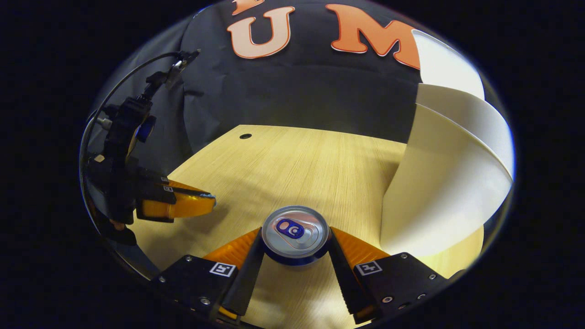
Q: Determine whether pixel [289, 105] is positioned at a distance of less than 10 inches from the camera.
[A] No
[B] Yes
A: A
Q: Determine whether pixel [368, 172] is positioned at a distance of less than 26 inches from the camera.
[A] Yes
[B] No
A: A
Q: Determine whether pixel [186, 106] is positioned at a distance of less than 12 inches from the camera.
[A] Yes
[B] No
A: B
Q: Determine whether pixel [370, 98] is positioned at a distance of less than 40 inches from the camera.
[A] Yes
[B] No
A: A
Q: Determine whether pixel [306, 147] is positioned at a distance of less than 50 inches from the camera.
[A] No
[B] Yes
A: B
Q: Determine whether pixel [294, 247] is positioned at a distance of less than 6 inches from the camera.
[A] Yes
[B] No
A: A
Q: 2 inches — is pixel [239, 242] closer than that to the camera?
[A] Yes
[B] No
A: B
Q: What's the length of the vector from pixel [289, 105] to pixel [368, 172]?
[A] 9.6 inches
[B] 5.3 inches
[C] 17.1 inches
[D] 30.7 inches
A: C
